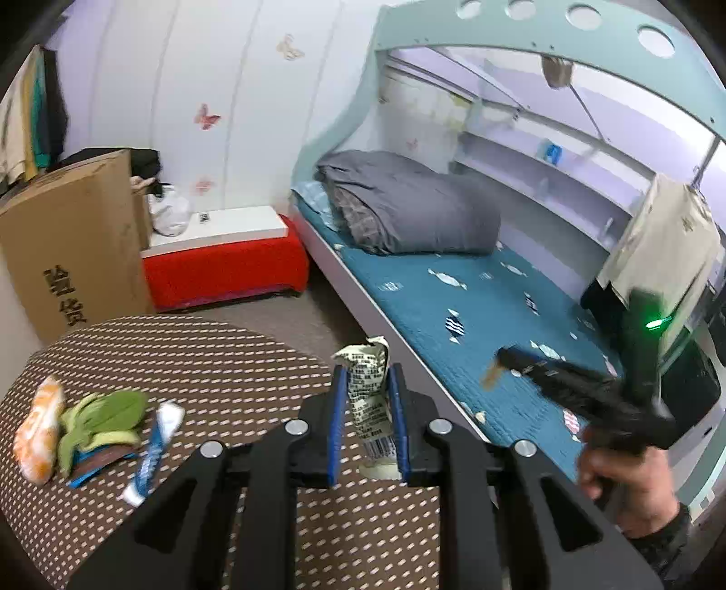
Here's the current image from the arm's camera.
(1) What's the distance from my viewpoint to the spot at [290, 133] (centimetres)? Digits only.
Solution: 118.9
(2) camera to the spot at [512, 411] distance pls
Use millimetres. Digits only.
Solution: 622
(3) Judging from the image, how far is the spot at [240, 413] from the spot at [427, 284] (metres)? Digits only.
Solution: 0.887
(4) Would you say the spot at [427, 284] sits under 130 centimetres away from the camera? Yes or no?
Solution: yes
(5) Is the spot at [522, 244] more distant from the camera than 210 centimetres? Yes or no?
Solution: no
